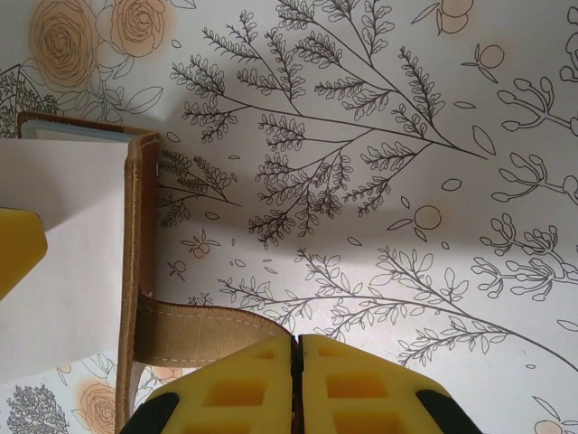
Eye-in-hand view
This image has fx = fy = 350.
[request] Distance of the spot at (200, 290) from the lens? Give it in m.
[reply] ~0.161 m.
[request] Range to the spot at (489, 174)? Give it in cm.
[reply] ~11.7 cm.
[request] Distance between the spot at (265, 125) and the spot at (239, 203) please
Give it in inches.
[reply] ~1.3 in.
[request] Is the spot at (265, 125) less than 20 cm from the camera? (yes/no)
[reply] Yes.
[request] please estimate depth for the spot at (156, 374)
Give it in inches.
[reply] ~7.1 in.
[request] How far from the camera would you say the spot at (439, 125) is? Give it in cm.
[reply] ~11.8 cm.
